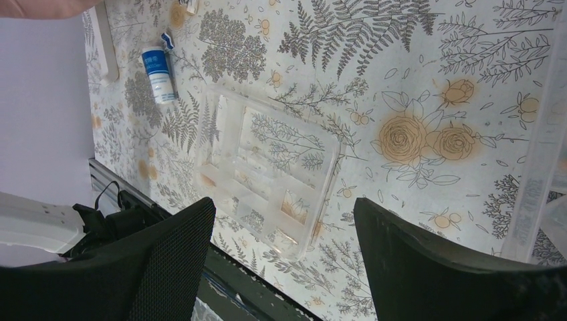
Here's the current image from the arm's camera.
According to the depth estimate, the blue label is 17 in from the camera.
